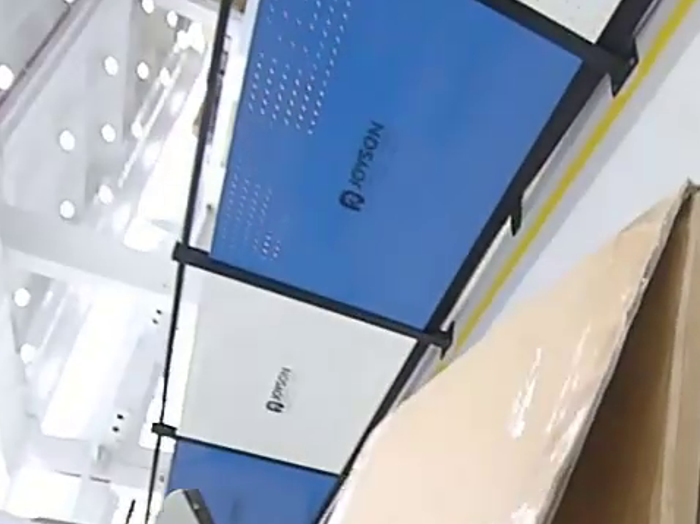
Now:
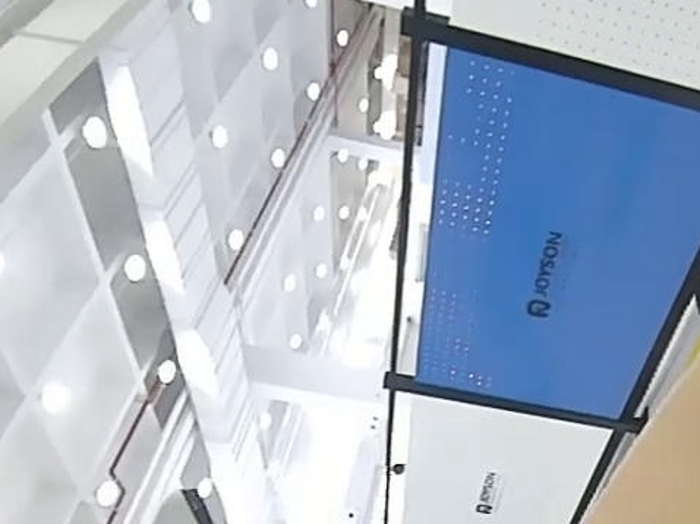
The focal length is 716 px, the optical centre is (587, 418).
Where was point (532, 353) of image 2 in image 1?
[338, 247]
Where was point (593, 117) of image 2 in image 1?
[428, 14]
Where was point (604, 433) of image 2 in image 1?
[407, 342]
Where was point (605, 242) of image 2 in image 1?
[426, 144]
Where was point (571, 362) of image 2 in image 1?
[381, 263]
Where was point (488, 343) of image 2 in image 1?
[291, 229]
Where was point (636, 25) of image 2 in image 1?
out of view
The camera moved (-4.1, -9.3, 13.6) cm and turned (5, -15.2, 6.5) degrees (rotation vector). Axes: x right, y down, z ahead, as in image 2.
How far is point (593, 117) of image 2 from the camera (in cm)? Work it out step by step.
Same point in image 1: (428, 14)
Lens distortion: too large to triangulate
Estimated depth ≈ 212.1 cm
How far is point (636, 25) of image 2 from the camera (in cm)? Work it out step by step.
Same point in image 1: out of view, so can't triangulate
Estimated depth ≈ 193.0 cm
